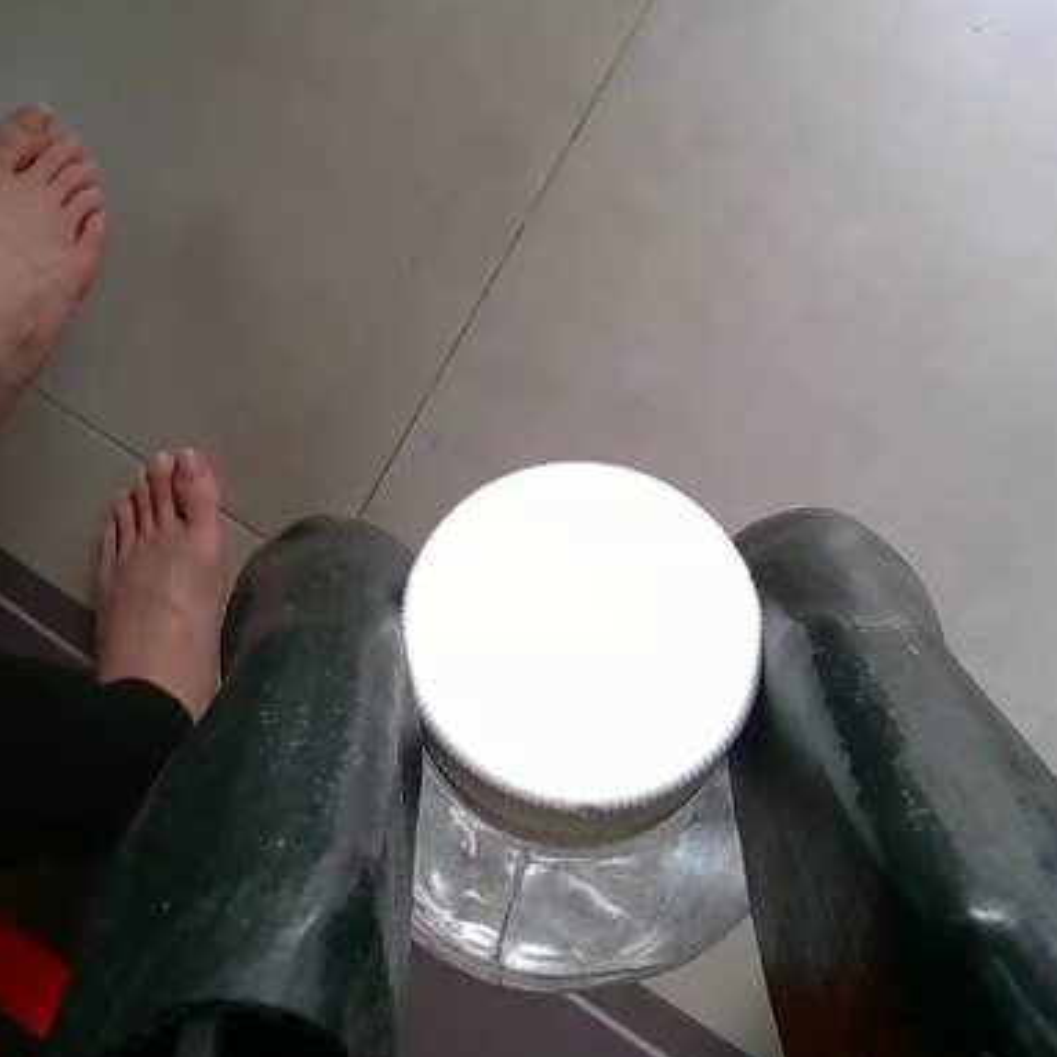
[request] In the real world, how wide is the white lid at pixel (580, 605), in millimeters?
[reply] roughly 26 mm
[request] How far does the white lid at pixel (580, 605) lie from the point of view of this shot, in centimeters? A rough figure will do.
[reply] It's about 8 cm away.
